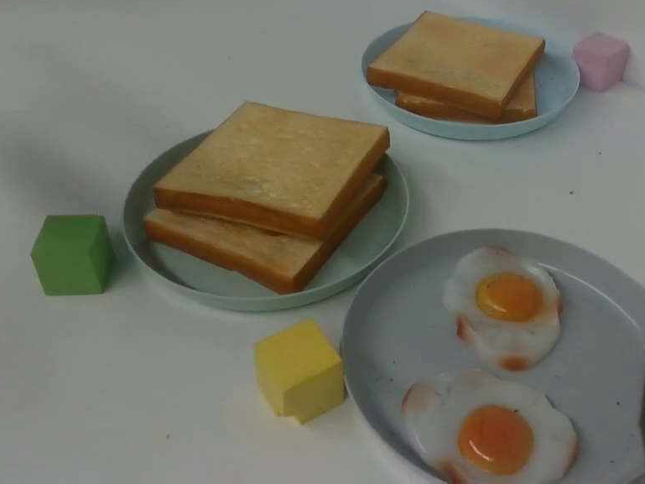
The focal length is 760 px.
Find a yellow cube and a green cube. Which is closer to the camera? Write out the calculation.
Yellow cube: pixel (299, 369), depth ~ 37.9 cm
Green cube: pixel (72, 252), depth ~ 44.3 cm
Compare the depths: 37.9 < 44.3
Closer to the camera: yellow cube
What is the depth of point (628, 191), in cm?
55.2
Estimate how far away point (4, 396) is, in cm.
40.6
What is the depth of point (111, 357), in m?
0.427
